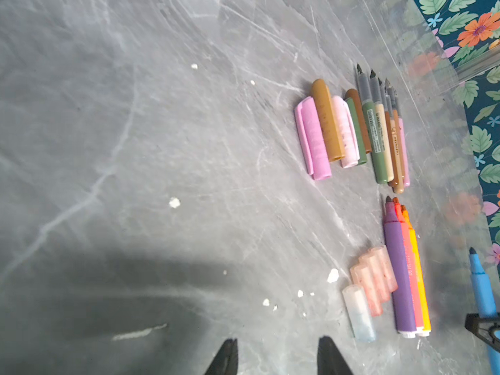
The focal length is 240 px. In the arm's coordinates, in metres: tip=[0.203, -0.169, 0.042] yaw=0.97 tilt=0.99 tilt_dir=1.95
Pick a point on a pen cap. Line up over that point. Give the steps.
Pen cap: at (304, 112)
Where the gripper would land: (230, 341)
Offset right in the picture ≈ 0.043 m
Offset up in the picture ≈ 0.140 m
Picture right, in the arm's axes = (cos(yaw), sin(yaw)) = (cos(0.97), sin(0.97)) = (0.565, 0.825)
Picture up, in the arm's axes = (-sin(yaw), cos(yaw)) = (-0.825, 0.565)
Move = offset right × picture right + offset up × picture up = 0.043 × (0.565, 0.825) + 0.140 × (-0.825, 0.565) = (-0.091, 0.115) m
Target = tip + move = (0.203, -0.169) + (-0.091, 0.115) = (0.112, -0.054) m
Distance to move = √((-0.091)² + 0.115²) = 0.147 m
Lined up already (within 0.02 m)? 0.147 ≥ 0.02, so no
